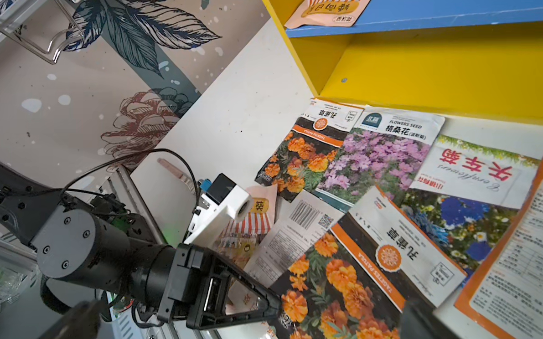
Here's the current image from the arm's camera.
**Along the camera's depth axis, how much farther is the surface at column 33, row 290 than the surface at column 294, row 157?
A: 81 mm
B: 162 mm**
B

**Estimate the true distance between the surface at column 33, row 290 and the surface at column 440, row 75.
A: 871 mm
B: 445 mm
C: 116 mm
D: 227 mm**
A

**Next, the distance between the surface at column 194, row 155 and the surface at column 294, row 157.
A: 710 mm
B: 1214 mm
C: 416 mm
D: 243 mm**
D

